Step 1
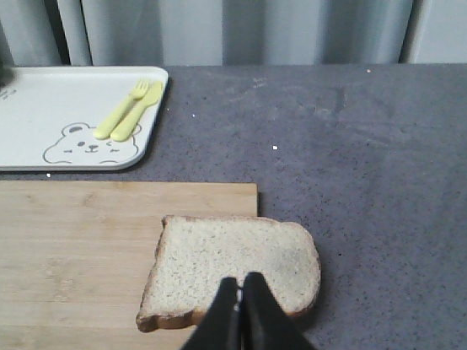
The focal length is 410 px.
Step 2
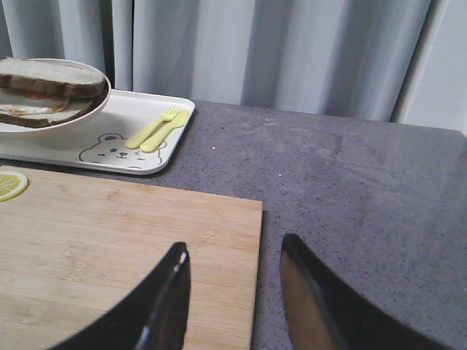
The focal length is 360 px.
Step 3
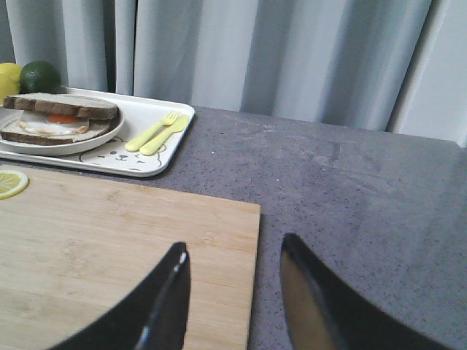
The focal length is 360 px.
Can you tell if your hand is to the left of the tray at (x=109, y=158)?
No
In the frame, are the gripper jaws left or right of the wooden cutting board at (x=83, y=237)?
right
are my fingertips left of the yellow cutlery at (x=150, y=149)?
No
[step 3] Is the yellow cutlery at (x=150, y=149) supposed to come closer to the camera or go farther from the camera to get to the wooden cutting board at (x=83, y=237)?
closer
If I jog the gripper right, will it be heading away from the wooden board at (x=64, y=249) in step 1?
Yes
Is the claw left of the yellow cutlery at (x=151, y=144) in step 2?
No
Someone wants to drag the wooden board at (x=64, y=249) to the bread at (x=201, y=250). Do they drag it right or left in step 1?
right
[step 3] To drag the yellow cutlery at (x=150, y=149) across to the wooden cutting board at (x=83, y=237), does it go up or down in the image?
down
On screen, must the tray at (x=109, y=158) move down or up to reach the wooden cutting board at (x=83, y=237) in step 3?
down
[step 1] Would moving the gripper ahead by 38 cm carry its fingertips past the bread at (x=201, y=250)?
Yes
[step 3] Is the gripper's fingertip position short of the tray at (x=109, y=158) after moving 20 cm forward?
Yes
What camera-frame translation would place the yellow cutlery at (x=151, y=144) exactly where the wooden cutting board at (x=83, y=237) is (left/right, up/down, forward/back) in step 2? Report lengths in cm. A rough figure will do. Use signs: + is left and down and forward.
[3, 10, -18]
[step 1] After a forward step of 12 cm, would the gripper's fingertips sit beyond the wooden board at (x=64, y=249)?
No
